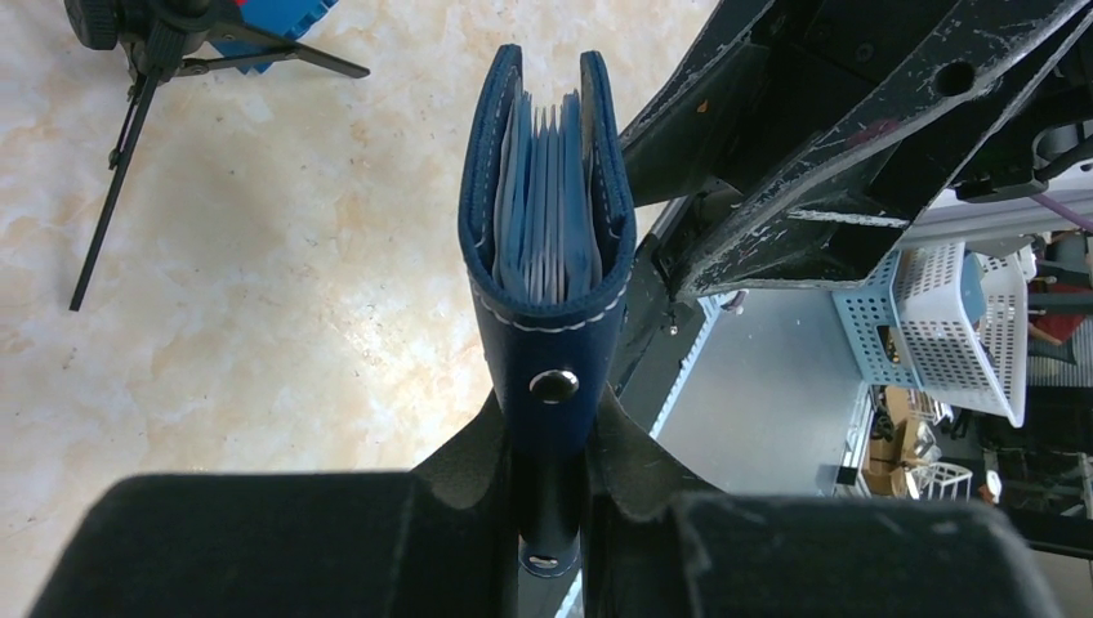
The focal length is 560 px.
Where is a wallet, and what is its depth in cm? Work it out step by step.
Pixel: (548, 234)
Opposite edges: (465, 257), (634, 247)
Apparent size = √((634 − 465)² + (257 − 247)²) = 169 px
Real size ≈ 2.3 cm
Distance from the camera = focal length × real size / apparent size = 560 × 2.3 / 169 = 7.6 cm
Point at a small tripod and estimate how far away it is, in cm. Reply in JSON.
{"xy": [161, 28], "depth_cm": 19.3}
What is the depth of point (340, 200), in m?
0.310
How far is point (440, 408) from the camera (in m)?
0.347
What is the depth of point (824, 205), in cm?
15.2
